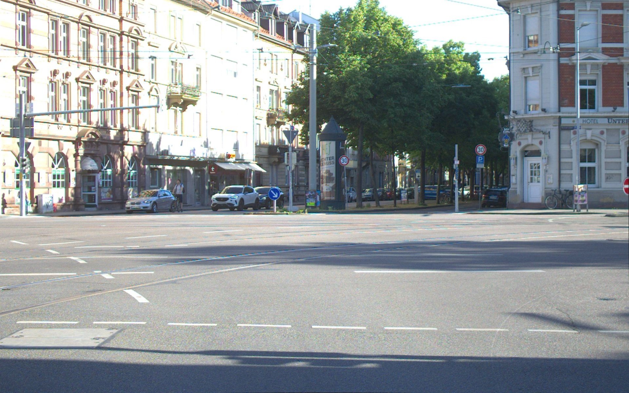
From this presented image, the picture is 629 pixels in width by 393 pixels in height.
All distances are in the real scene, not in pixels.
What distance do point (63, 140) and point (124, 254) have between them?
46.3m

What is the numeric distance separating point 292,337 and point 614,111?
164ft

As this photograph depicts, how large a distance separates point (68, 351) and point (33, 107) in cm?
5089

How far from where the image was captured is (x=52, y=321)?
10.9 metres

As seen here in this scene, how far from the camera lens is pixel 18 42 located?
6004cm

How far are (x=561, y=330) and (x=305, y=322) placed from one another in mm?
2542

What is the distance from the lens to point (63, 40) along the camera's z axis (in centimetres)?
6534

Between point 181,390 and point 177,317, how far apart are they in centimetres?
363

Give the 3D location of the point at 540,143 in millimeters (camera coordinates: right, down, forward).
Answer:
(11984, -2542, 58932)

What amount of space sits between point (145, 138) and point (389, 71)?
689 inches

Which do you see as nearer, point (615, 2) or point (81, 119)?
point (615, 2)

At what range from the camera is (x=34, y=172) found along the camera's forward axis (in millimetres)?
58087

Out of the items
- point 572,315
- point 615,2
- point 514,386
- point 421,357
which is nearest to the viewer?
point 514,386

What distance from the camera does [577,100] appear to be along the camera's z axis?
189 feet

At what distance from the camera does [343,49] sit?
70.1m

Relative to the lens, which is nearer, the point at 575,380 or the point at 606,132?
the point at 575,380

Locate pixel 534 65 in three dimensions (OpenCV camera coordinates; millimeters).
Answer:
(11632, -6631, 58813)

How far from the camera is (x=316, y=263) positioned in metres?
18.3

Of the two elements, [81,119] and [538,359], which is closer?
[538,359]

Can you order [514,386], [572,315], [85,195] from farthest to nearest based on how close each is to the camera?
[85,195] → [572,315] → [514,386]

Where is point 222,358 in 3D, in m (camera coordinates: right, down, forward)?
(-0.72, 1.32, 9.03)

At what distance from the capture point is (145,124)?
7574 centimetres

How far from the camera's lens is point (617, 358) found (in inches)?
374
